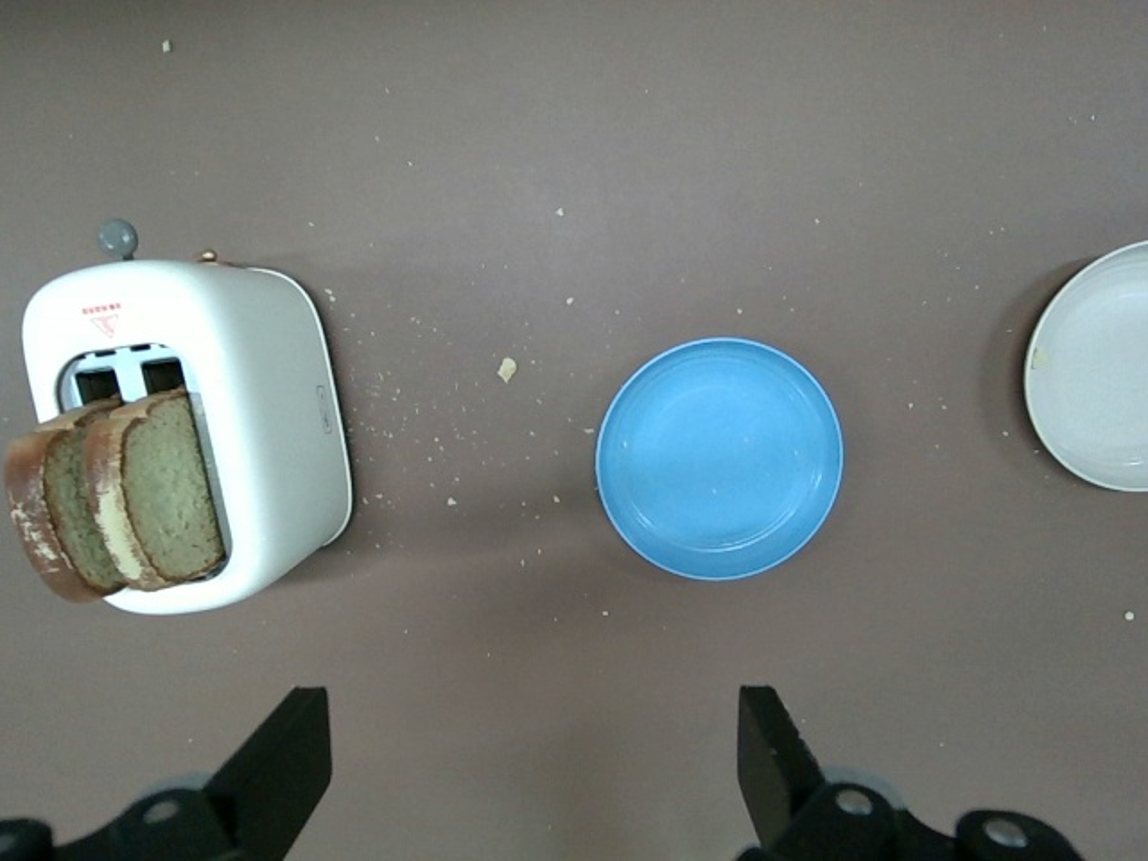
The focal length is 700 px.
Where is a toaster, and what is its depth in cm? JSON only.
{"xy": [130, 327], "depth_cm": 41.0}
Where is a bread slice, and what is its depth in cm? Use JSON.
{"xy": [45, 479], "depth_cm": 35.9}
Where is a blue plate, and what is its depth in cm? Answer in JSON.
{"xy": [720, 440], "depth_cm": 57.4}
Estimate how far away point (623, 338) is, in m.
0.566
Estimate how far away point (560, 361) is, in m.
0.570
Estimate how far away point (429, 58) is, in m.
0.534
